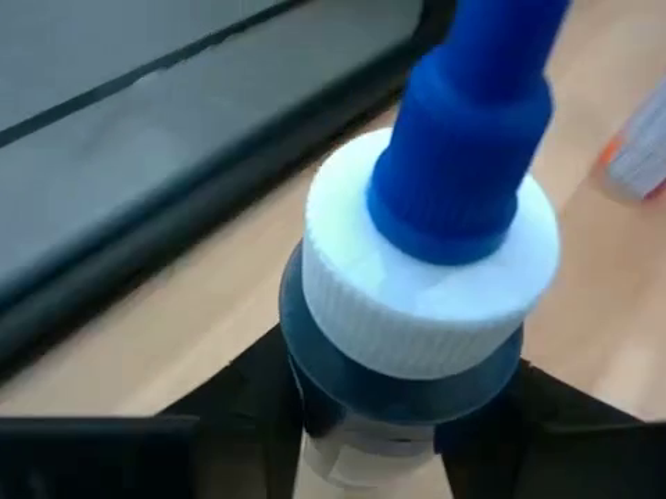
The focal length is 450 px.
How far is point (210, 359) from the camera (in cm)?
15.1
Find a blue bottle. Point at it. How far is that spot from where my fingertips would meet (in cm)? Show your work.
Where the fingertips would meet: pixel (367, 332), depth ≈ 11.0 cm
Blue bottle: pixel (422, 269), depth ≈ 4.7 cm
Ahead = object depth - fingertip depth = 4.7 - 11.0 = -6.3 cm
Right of the fingertips ≈ 0.0 cm
Down from the fingertips ≈ -1.7 cm
Distance = √(ahead² + right² + down²) = √((-6.3)² + 0.0² + (-1.7)²) = 6.5 cm
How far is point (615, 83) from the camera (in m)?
0.272
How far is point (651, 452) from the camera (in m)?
0.039
